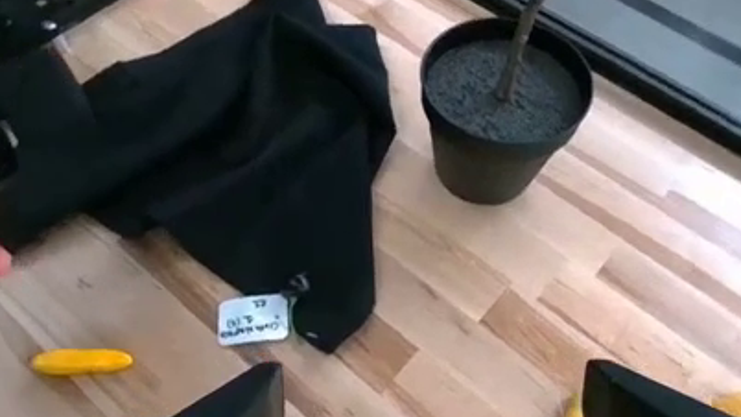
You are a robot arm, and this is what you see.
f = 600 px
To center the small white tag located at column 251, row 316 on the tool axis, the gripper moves 10.6 cm to the left and 11.8 cm down.
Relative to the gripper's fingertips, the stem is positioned 7.9 cm to the right, 8.6 cm up and 30.5 cm forward.
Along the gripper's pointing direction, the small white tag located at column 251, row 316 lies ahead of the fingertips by 30.0 cm.
